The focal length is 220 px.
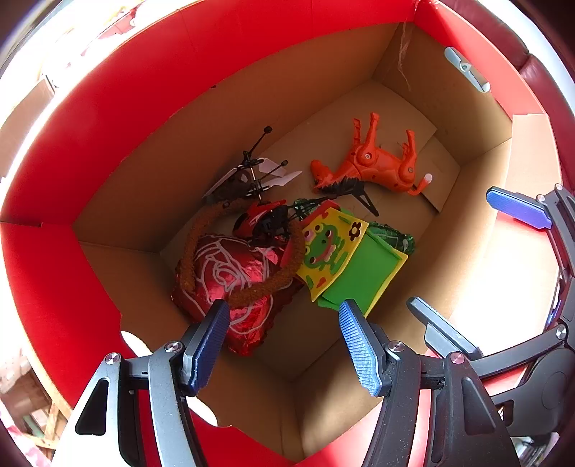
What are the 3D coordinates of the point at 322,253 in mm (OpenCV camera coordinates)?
(35, 8, 210)

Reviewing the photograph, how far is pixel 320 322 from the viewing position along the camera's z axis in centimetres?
26.2

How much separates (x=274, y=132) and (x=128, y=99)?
0.202 m

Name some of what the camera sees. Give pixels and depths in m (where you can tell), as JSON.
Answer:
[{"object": "red box", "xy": [65, 259]}, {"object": "orange toy horse", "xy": [374, 162], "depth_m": 0.248}, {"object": "brown fuzzy ring", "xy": [284, 266]}, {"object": "red foil balloon", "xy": [230, 280], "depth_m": 0.190}, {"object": "red toy helicopter", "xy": [259, 216], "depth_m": 0.230}]

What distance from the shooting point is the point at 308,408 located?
0.179 meters

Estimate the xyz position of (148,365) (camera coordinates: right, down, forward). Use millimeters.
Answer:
(-56, 49, 67)

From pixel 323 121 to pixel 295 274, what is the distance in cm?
23.5

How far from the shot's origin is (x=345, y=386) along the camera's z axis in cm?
17.1

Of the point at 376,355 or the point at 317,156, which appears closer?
the point at 376,355

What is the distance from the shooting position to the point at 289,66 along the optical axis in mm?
158

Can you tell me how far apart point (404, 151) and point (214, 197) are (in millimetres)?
272

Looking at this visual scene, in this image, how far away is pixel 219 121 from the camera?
16.5cm

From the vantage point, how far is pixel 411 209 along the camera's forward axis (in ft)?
0.956

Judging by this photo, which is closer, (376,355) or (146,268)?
(376,355)

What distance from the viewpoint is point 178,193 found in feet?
0.664

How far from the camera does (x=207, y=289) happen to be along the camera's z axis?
18.4 centimetres

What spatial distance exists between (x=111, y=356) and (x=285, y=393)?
0.689 ft

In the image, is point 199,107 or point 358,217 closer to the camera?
point 199,107
